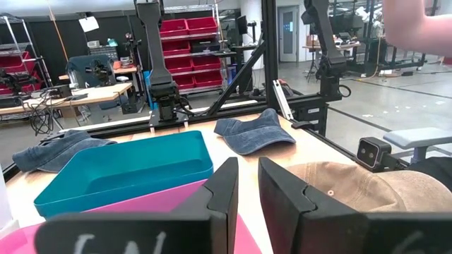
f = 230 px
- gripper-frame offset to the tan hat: right by 217 mm / down by 118 mm / forward by 150 mm
